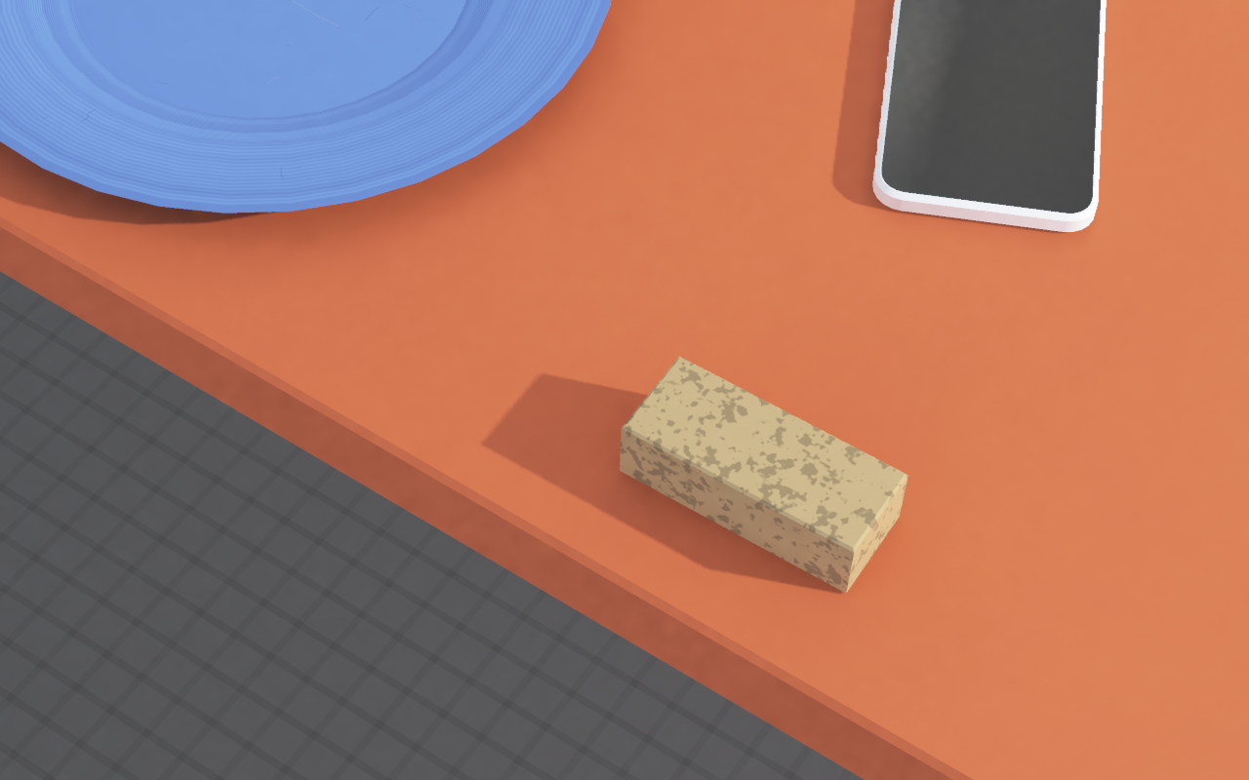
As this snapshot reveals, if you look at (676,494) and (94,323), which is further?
(94,323)

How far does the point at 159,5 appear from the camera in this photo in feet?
2.53

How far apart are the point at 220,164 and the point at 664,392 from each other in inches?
6.50

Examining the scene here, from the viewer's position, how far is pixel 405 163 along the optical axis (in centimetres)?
72.0

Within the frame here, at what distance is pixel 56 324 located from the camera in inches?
73.21

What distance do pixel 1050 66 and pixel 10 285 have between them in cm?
128.9

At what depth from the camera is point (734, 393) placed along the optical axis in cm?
65.9

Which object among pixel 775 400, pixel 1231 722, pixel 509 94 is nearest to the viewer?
pixel 1231 722

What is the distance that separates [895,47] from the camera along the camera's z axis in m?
0.76

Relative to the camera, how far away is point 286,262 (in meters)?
0.71

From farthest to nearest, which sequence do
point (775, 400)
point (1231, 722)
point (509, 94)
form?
1. point (509, 94)
2. point (775, 400)
3. point (1231, 722)

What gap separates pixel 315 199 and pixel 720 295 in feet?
0.41

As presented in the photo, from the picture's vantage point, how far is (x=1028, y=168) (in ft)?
2.40

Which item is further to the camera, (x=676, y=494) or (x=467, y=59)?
(x=467, y=59)

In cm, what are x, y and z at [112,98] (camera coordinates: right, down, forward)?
(-16.2, -9.2, 74.1)

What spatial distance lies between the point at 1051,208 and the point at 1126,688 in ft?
0.54

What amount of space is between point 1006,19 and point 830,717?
0.26 m

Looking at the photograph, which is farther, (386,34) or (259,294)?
(386,34)

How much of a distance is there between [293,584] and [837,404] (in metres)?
1.09

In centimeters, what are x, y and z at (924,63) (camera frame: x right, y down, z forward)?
(9.7, -10.6, 75.9)

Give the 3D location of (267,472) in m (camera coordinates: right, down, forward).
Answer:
(-0.272, 0.063, 1.779)

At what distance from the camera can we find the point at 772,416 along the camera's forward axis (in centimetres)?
65.4

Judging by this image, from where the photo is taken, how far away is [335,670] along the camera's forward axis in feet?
5.50
